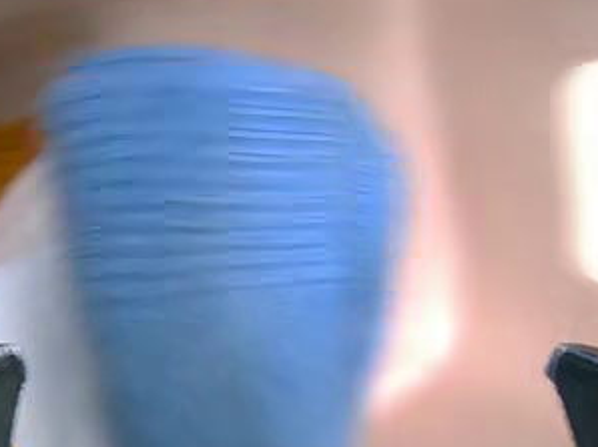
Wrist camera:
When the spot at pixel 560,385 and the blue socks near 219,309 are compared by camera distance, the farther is the blue socks near 219,309.
